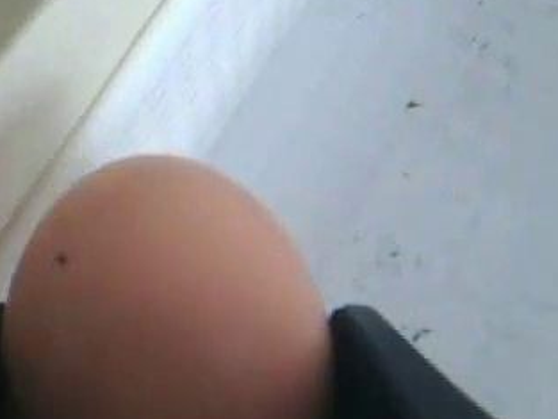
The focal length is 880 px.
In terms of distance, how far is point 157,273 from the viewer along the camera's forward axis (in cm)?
9.8

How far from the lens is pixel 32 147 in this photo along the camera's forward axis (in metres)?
0.13

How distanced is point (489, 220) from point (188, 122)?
0.287 feet

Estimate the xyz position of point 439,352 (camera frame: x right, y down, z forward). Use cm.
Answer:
(3.9, 3.5, 23.1)

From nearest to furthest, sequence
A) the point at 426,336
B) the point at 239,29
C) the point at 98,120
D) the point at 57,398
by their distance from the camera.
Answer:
the point at 57,398 < the point at 98,120 < the point at 239,29 < the point at 426,336

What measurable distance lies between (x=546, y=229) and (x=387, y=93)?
5.3 cm

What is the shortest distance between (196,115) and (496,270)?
0.09m

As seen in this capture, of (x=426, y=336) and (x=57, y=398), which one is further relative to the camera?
(x=426, y=336)

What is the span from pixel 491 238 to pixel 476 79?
4.3 cm

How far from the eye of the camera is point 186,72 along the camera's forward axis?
17.5 cm

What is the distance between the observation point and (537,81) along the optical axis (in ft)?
0.81

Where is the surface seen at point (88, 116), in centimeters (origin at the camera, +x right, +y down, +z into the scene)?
(-3.3, -1.6, 15.0)

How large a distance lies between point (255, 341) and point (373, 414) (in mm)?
15

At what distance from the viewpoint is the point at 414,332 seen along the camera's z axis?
0.23 meters

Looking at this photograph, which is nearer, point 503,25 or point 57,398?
point 57,398

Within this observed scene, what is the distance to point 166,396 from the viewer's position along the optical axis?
9.5 centimetres

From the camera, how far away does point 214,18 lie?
17.3 centimetres

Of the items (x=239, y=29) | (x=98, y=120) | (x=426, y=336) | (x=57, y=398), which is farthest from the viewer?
(x=426, y=336)

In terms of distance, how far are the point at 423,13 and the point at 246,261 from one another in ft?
0.54

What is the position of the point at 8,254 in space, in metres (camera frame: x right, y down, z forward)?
(-0.046, 0.008, 0.146)

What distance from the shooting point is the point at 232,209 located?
0.11 m

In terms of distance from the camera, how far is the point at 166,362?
3.77 inches
